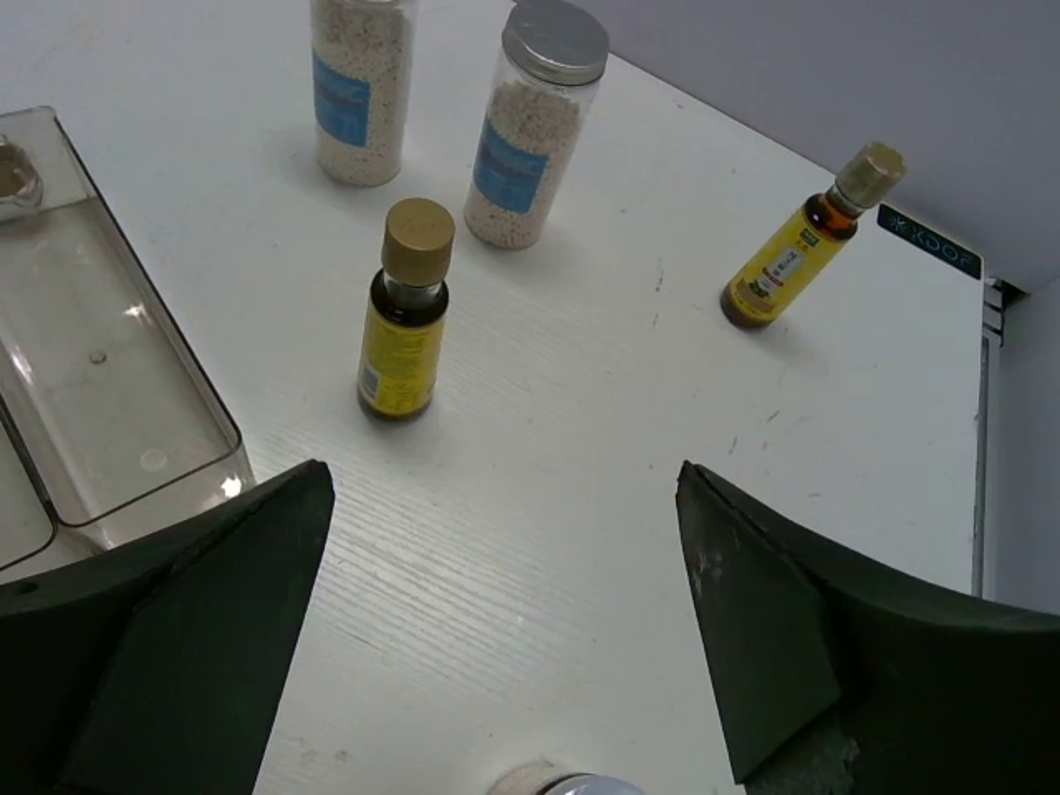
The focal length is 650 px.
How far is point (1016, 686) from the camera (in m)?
0.048
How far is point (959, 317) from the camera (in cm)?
56.0
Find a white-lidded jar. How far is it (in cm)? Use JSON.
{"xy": [554, 42], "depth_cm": 34.3}
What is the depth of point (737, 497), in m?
0.118
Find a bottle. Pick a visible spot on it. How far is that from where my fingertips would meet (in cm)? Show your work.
Where the fingertips would meet: at (502, 479), depth ≈ 14.9 cm
Bottle: at (822, 224), depth ≈ 40.2 cm
Ahead = object depth - fingertip depth = 40.2 - 14.9 = 25.3 cm
Right of the fingertips ≈ 18.8 cm
Down from the fingertips ≈ -13.0 cm
Straight-line distance = √(ahead² + right² + down²) = √(25.3² + 18.8² + (-13.0)²) = 34.1 cm
